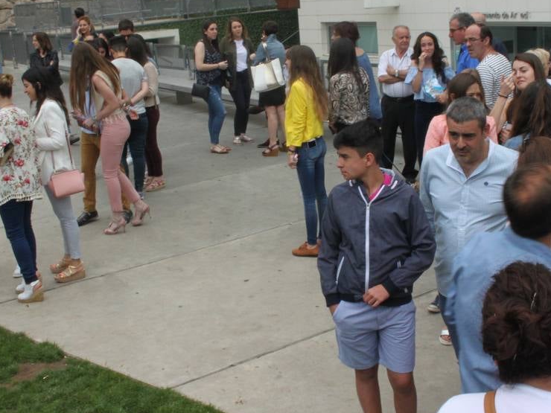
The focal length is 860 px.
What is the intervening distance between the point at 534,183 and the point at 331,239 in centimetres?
133

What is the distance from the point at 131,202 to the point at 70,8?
60.6 feet

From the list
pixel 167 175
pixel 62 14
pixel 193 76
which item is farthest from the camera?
pixel 62 14

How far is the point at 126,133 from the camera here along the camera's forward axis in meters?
8.48

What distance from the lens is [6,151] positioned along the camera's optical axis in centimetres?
663

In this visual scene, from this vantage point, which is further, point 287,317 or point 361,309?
point 287,317

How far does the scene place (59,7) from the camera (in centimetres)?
2587

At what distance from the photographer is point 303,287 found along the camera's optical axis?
6.87m

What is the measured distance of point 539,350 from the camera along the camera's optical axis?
6.74ft

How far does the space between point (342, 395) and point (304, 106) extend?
2.87m

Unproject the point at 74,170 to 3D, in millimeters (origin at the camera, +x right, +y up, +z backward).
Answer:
(-1643, 295, -7133)

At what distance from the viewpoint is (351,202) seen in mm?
4010

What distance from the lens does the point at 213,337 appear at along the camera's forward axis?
19.9 ft

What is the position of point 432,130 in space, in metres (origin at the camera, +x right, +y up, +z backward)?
(0.99, 0.48, -5.36)

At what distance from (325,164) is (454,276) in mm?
7369

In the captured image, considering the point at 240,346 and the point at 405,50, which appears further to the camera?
the point at 405,50

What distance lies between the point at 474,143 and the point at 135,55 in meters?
6.76

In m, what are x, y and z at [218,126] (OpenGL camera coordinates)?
(-0.78, 1.10, -11.80)

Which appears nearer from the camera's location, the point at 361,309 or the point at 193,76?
the point at 361,309

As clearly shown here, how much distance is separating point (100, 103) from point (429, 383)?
460cm

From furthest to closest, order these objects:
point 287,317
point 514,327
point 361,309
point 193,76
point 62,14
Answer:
point 62,14, point 193,76, point 287,317, point 361,309, point 514,327

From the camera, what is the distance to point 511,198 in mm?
2973

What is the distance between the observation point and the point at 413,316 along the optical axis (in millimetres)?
4022
